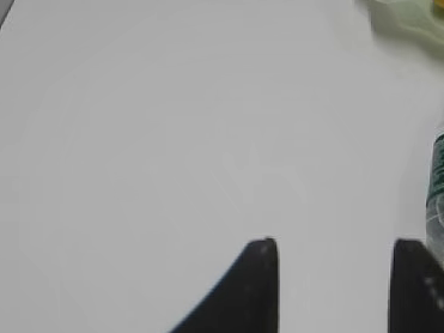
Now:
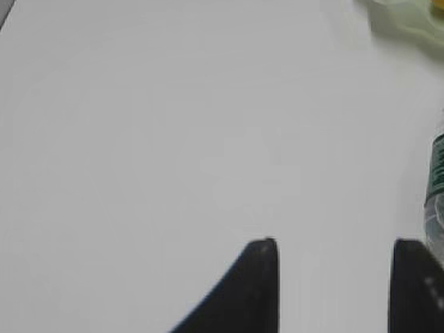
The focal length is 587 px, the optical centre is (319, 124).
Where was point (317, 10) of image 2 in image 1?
[318, 9]
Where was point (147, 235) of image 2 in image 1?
[147, 235]
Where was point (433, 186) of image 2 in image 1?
[435, 186]
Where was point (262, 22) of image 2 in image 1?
[263, 21]
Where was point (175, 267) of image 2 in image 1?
[175, 267]
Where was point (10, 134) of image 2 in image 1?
[9, 134]
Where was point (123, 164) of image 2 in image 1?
[123, 164]
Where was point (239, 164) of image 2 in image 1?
[240, 164]
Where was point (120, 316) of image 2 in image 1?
[120, 317]
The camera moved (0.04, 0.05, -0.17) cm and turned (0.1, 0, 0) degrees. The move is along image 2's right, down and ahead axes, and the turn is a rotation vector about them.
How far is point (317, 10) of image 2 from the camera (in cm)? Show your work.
Match in image 1: (318, 9)
Lens distortion: small
Corrected for the turn = (318, 9) rotated by (-0.1, 0, 0) degrees = (318, 10)
Parallax in x = 318 - 317 = 1 px, too small to triangulate
Depth ~ 59.1 cm
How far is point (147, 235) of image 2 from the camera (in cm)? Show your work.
Match in image 1: (147, 235)
Lens distortion: small
Corrected for the turn = (147, 235) rotated by (-0.1, 0, 0) degrees = (147, 236)
Parallax in y = 236 - 235 = 1 px, too small to triangulate
Depth ~ 41.7 cm
